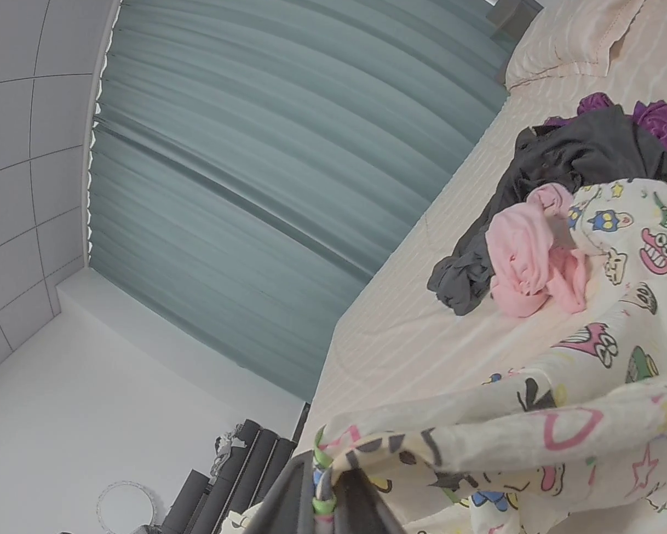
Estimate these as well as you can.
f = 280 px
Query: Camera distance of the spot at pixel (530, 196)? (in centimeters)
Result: Depth: 52.2 centimeters.
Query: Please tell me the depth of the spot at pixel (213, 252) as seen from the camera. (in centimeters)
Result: Maybe 210.6 centimeters.
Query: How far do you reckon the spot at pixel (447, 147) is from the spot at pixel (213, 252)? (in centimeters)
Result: roughly 175.7 centimeters
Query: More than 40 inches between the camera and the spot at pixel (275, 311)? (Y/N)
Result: Y
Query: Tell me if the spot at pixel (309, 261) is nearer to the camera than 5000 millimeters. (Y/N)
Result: Y
